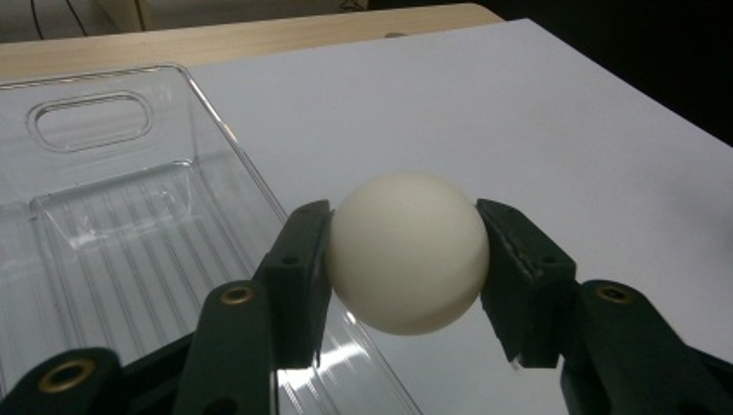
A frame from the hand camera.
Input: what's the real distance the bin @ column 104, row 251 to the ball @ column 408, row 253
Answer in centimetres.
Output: Approx. 20.7 cm.
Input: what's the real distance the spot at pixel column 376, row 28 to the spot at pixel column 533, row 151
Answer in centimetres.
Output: Approx. 27.2 cm.
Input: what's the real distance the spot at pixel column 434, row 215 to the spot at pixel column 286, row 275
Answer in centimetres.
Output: Approx. 3.2 cm.
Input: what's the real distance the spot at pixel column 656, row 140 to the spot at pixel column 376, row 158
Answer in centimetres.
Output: Approx. 35.9 cm.
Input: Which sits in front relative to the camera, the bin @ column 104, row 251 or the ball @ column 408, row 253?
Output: The ball.
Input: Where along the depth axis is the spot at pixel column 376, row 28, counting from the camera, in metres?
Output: Approx. 0.499 m.
